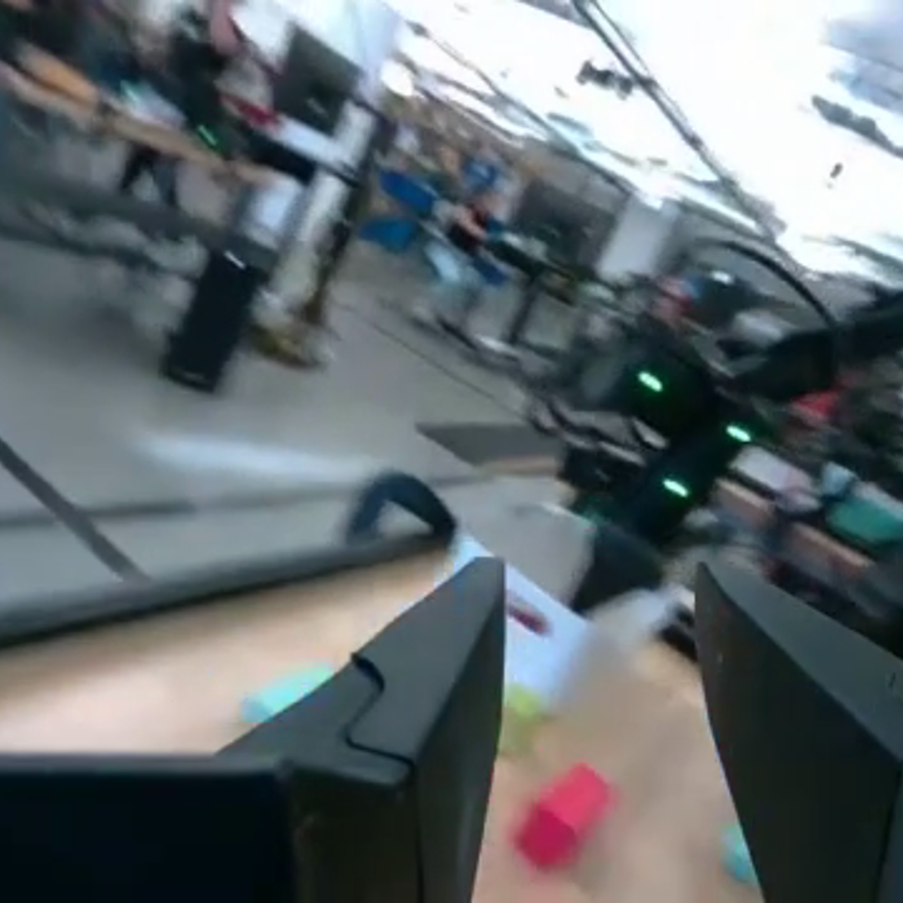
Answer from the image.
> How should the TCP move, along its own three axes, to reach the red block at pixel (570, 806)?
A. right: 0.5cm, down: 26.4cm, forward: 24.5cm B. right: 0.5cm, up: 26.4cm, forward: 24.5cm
A. right: 0.5cm, down: 26.4cm, forward: 24.5cm
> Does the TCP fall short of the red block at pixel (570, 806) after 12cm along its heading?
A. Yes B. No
A. Yes
